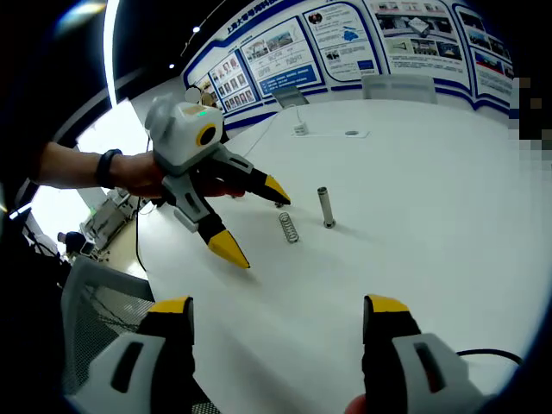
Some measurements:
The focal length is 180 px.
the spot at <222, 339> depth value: 6.3 inches.
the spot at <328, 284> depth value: 7.0 inches.
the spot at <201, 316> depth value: 7.5 inches.
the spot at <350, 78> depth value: 61.2 inches.
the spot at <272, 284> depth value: 7.9 inches.
